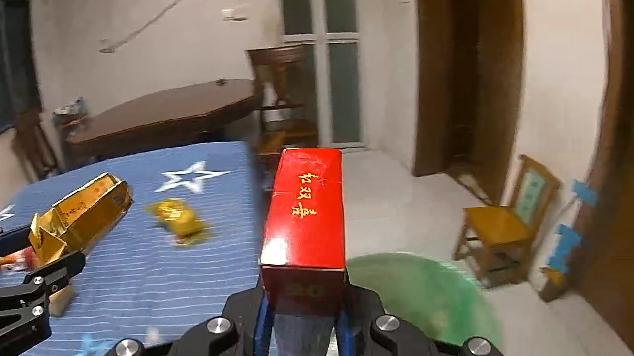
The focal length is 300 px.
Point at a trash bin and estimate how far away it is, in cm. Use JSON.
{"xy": [428, 292], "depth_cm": 35.3}
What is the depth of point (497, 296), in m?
1.033
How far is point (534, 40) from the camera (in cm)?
80.6
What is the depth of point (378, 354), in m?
0.070
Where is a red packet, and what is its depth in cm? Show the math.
Location: (302, 259)
Edge pixels: (261, 256), (344, 256)
Apparent size = 344 − 261 = 83 px
Real size ≈ 2.3 cm
Depth = focal length × real size ÷ apparent size = 300 × 2.3 ÷ 83 = 8.3 cm
